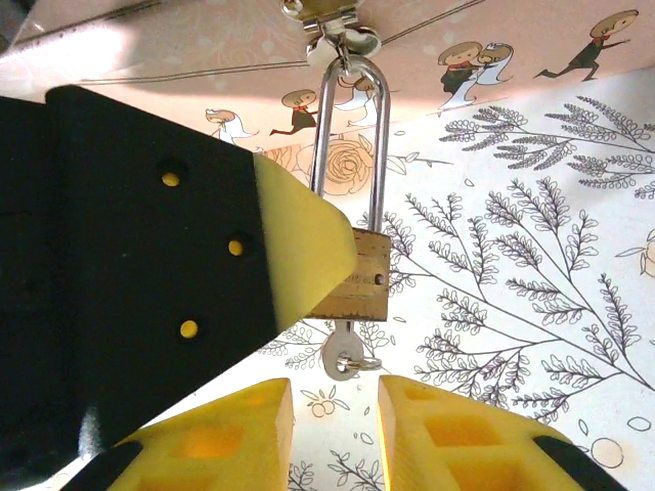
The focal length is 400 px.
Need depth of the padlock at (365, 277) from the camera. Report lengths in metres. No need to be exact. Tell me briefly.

The depth is 0.11 m.

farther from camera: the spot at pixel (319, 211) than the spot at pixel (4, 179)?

Yes

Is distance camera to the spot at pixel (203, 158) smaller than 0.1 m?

Yes

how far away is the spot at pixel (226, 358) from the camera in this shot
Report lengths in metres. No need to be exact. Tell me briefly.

0.07 m or so.

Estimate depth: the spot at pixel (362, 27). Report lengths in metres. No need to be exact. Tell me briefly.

Roughly 0.12 m from the viewpoint.

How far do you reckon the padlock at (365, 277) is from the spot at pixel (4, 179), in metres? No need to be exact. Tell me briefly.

Roughly 0.08 m.

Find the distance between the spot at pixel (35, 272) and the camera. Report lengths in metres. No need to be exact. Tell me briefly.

Looks like 0.06 m.

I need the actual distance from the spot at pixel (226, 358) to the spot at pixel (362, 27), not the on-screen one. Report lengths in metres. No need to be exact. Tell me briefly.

About 0.10 m apart.

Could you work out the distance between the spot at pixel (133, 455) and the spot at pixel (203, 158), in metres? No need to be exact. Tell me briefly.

I get 0.05 m.

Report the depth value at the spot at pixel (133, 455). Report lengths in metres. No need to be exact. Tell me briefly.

The spot at pixel (133, 455) sits about 0.06 m away.

